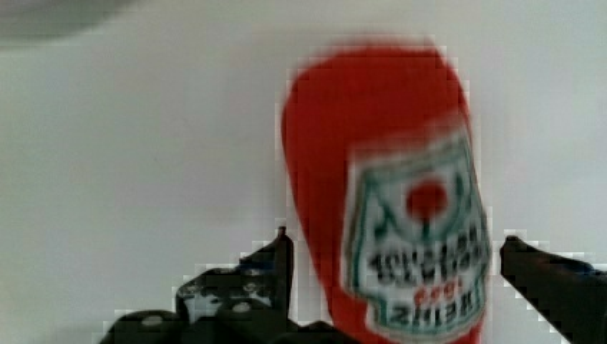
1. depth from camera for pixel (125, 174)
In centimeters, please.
17.6 cm.
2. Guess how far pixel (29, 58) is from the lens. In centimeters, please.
17.6 cm.
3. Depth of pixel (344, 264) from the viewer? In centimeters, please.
16.1 cm.
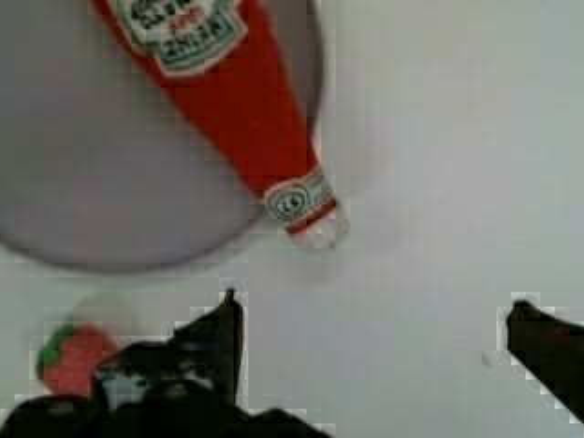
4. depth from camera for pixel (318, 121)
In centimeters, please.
33.7 cm.
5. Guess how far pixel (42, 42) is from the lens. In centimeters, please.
32.1 cm.
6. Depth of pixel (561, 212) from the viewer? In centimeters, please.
33.4 cm.
